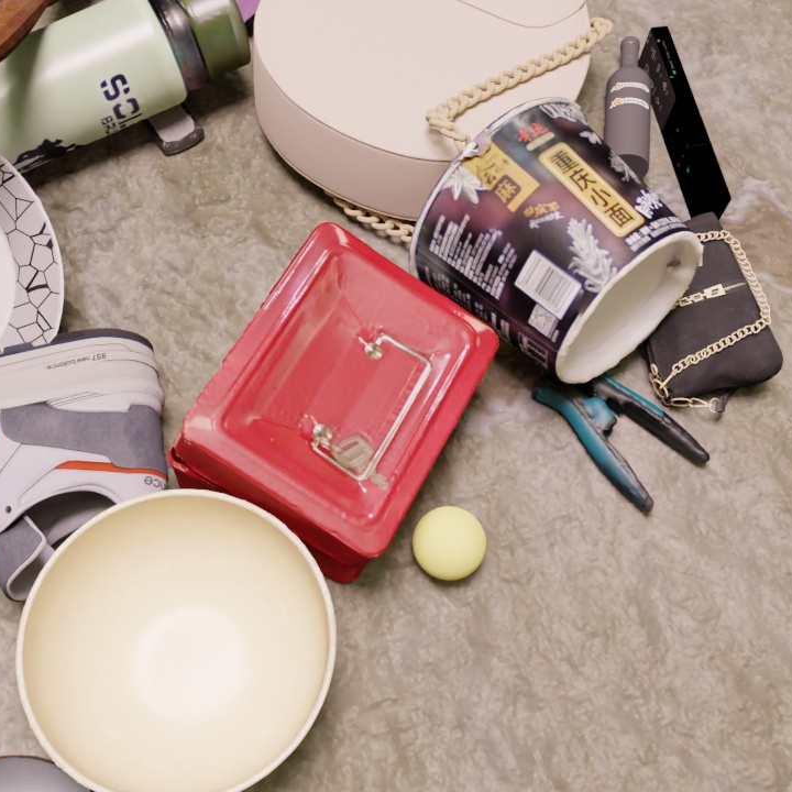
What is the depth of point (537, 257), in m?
0.513
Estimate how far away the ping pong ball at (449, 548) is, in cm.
55.1
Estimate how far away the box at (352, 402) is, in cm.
56.4
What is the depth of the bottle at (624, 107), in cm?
69.0
